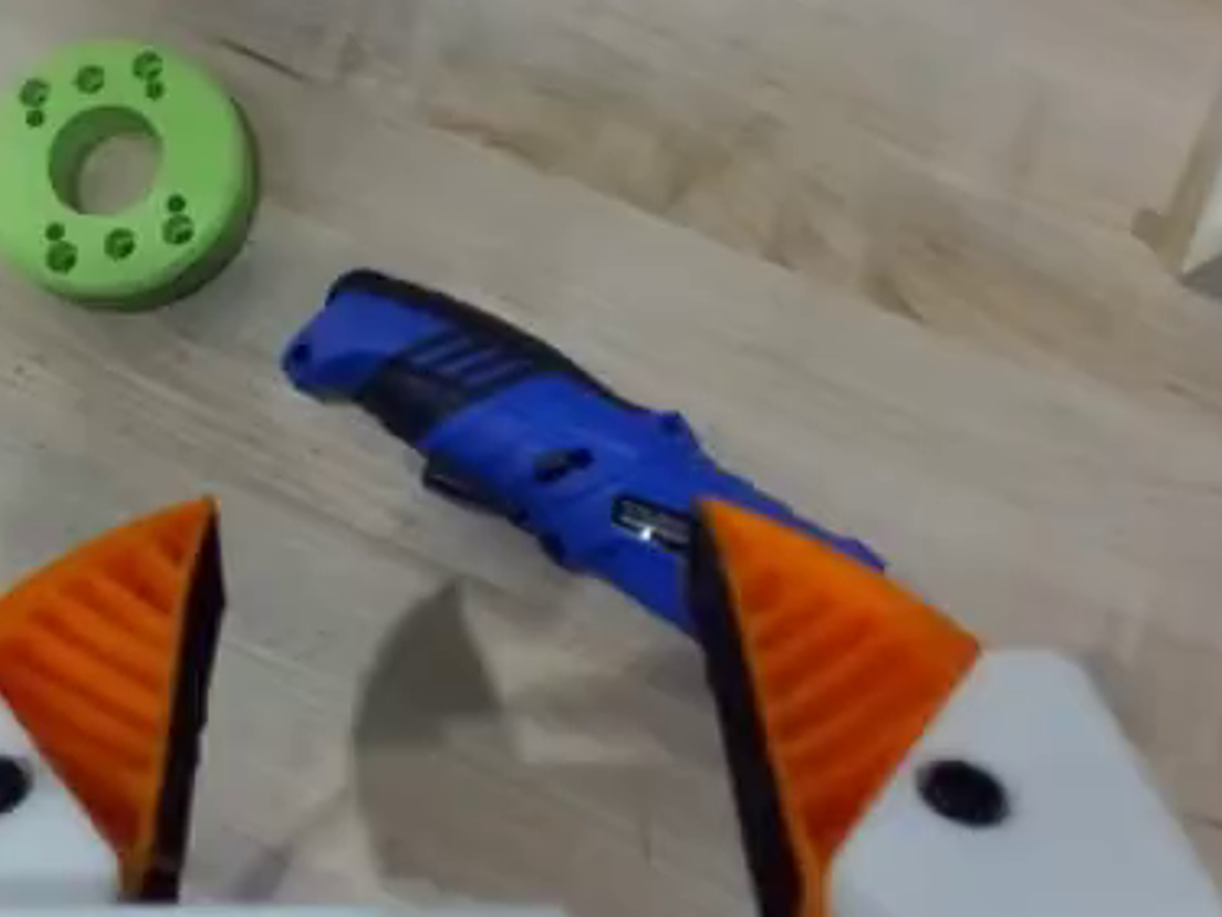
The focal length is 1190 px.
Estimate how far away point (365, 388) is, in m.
0.35
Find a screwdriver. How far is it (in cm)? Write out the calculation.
Pixel: (511, 456)
Endpoints: (534, 539), (619, 396)
Size in the image = √((619 - 534)² + (539 - 396)²) = 166 px
True size ≈ 4.8 cm
Depth = focal length · true size / size in the image = 1190 · 4.8 / 166 = 34.4 cm
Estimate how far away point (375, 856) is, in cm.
35.9
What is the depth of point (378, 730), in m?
0.36
